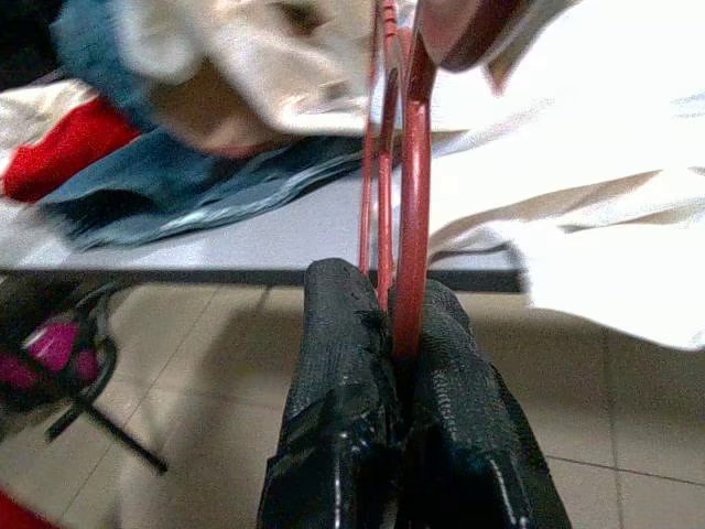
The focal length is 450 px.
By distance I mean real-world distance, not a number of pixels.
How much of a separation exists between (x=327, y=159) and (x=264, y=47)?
8.0 centimetres

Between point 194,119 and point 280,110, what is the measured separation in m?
0.055

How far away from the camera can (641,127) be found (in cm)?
17.4

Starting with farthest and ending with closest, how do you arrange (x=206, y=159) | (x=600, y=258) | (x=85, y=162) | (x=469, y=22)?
(x=85, y=162)
(x=206, y=159)
(x=600, y=258)
(x=469, y=22)

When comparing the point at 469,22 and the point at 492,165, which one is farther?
the point at 492,165

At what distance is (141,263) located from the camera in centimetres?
29.1

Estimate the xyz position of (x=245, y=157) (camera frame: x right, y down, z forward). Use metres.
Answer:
(-0.077, -0.074, 0.327)

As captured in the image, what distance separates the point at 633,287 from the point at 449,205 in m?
0.075

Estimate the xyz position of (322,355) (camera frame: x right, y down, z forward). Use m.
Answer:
(-0.004, 0.013, 0.063)

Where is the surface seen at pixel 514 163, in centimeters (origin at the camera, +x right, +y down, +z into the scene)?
(6.9, -4.0, 18.8)

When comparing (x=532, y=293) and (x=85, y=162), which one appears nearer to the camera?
(x=532, y=293)

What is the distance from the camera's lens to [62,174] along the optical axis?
0.424 m

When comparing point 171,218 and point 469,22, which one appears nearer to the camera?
point 469,22

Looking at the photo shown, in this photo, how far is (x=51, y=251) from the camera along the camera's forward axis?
1.105ft

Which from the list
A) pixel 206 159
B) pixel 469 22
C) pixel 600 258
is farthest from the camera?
pixel 206 159

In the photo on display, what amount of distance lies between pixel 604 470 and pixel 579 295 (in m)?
0.783

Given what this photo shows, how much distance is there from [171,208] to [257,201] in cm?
7.4

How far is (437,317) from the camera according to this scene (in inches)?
2.76

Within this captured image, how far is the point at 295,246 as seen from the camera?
0.256 m

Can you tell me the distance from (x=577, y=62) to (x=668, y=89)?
3.5 cm

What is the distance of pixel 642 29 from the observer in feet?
0.569

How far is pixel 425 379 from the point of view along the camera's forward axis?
0.200 ft

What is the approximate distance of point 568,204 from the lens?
0.613 ft
